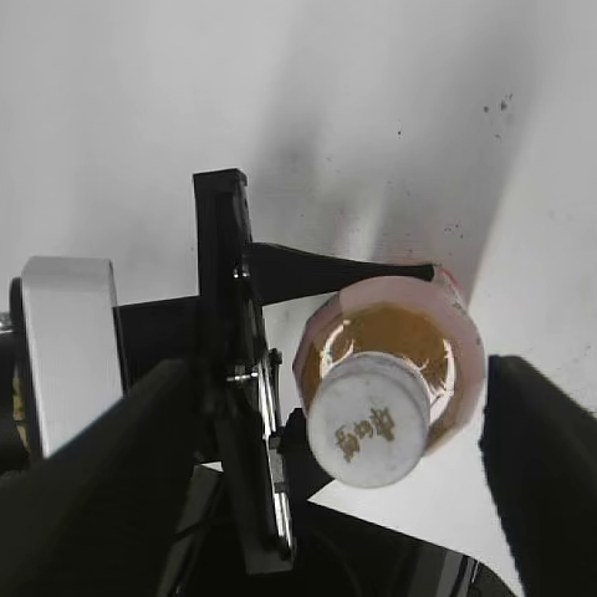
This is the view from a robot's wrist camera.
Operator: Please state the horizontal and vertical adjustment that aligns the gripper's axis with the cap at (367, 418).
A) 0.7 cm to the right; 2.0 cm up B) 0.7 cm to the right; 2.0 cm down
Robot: B
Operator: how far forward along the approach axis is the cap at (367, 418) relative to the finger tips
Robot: 2.1 cm
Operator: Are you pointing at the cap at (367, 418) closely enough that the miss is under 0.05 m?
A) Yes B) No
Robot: A
